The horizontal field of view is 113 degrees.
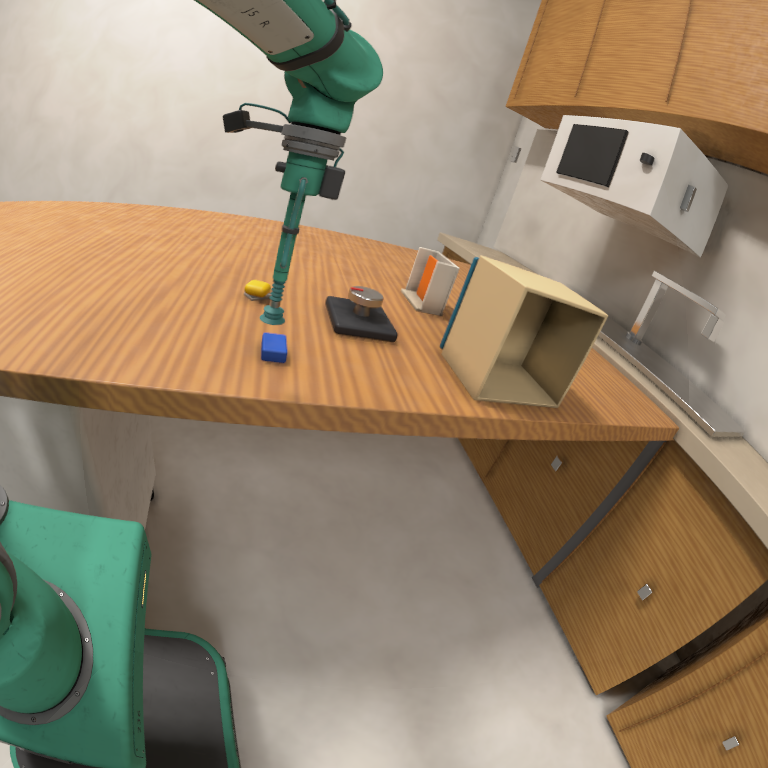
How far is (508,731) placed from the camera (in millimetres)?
861

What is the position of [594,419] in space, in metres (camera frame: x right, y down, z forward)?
(0.460, 0.078, 0.761)

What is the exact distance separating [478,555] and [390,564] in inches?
16.04

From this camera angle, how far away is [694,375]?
1271 mm

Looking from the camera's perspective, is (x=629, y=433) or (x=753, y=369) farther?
(x=753, y=369)

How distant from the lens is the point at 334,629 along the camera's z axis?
1086mm

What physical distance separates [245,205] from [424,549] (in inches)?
103.93

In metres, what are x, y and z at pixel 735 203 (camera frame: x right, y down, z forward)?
(1.480, -0.760, 1.028)

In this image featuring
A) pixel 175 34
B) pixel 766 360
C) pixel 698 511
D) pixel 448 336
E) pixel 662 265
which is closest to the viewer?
pixel 448 336

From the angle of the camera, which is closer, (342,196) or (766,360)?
(766,360)

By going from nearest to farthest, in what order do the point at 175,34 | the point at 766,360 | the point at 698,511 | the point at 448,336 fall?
the point at 448,336 → the point at 698,511 → the point at 766,360 → the point at 175,34

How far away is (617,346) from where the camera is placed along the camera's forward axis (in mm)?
1262

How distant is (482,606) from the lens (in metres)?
1.297

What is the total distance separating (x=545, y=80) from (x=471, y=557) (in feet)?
8.411

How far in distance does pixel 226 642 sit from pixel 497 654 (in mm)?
928

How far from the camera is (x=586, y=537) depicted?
4.020ft

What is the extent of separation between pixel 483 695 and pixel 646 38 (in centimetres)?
273.5

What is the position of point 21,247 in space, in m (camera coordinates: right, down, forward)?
(-0.978, -0.368, 0.674)

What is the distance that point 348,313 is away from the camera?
2.527 feet

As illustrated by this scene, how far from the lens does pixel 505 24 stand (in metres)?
2.116

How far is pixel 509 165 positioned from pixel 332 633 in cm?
345.2

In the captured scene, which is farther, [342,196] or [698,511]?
[342,196]

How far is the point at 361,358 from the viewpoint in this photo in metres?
0.678
